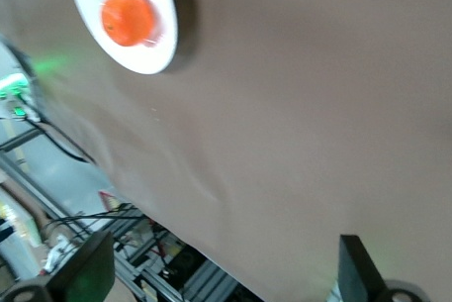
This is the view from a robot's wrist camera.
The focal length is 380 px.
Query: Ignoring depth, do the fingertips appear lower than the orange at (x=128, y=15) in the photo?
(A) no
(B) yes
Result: (B)
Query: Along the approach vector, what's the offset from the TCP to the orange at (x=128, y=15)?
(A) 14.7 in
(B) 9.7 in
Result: (A)
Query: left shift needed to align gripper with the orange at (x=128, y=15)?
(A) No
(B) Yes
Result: (B)
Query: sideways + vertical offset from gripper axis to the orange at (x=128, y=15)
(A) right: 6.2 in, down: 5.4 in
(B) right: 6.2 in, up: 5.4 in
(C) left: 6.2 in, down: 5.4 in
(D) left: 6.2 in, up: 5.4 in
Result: (D)
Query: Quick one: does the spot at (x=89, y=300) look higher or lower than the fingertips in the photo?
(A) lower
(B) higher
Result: (A)
